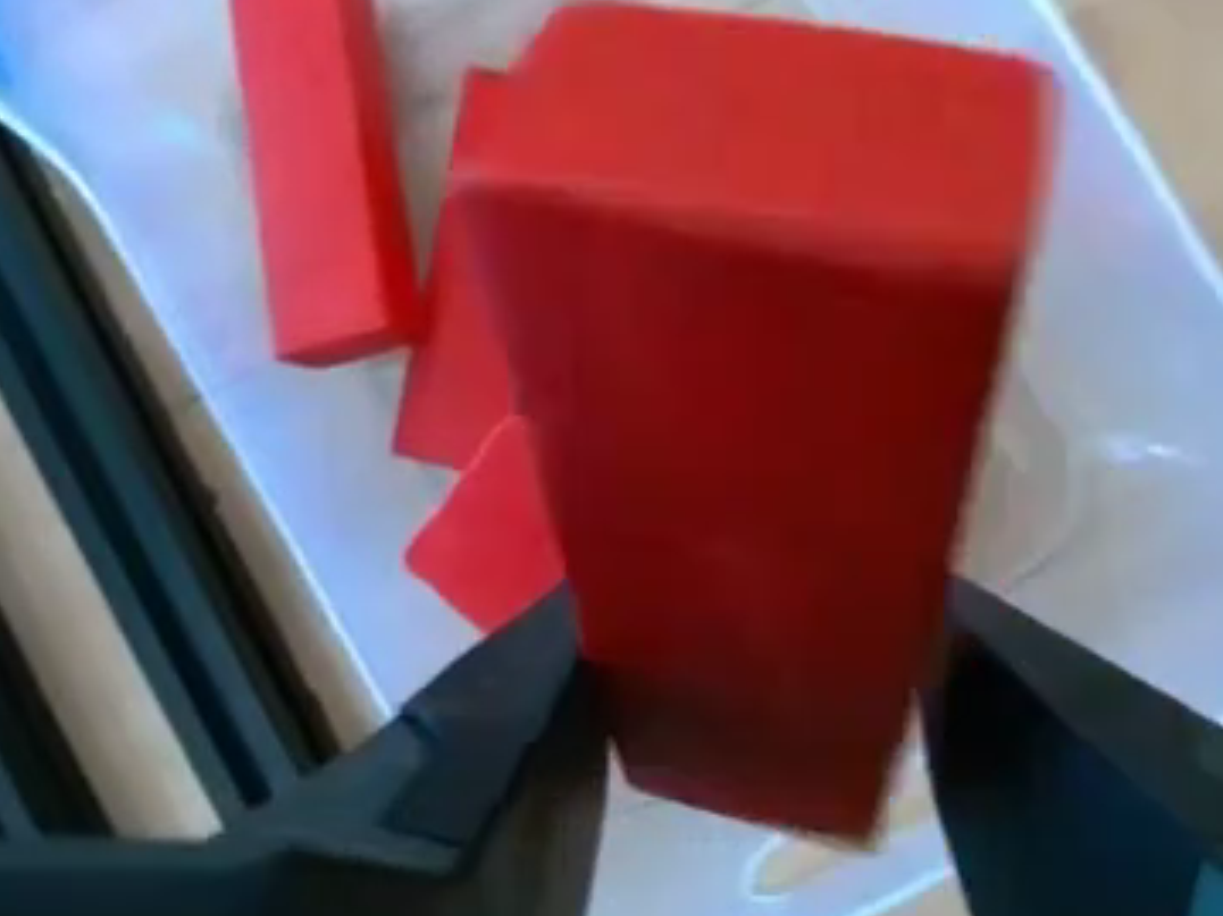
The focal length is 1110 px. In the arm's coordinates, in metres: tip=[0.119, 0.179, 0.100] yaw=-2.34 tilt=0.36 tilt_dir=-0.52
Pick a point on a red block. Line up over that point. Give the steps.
Red block: pixel (757, 430)
Going straight down, the gripper lands at: (780, 631)
Offset right in the image ≈ -0.001 m
Offset up in the image ≈ 0.020 m
Image right, in the arm's axes = (cos(yaw), sin(yaw)) = (cos(-2.34), sin(-2.34)) = (-0.696, -0.718)
Image up, in the arm's axes = (-sin(yaw), cos(yaw)) = (0.718, -0.696)
Move = offset right × image right + offset up × image up = -0.001 × (-0.696, -0.718) + 0.020 × (0.718, -0.696) = (0.015, -0.013) m
Goal = tip + move = (0.119, 0.179) + (0.015, -0.013) = (0.134, 0.166) m
Distance to move = √(0.015² + (-0.013)²) = 0.01985 m
Lined up already (within 0.02 m)? 0.01985 < 0.02, so yes
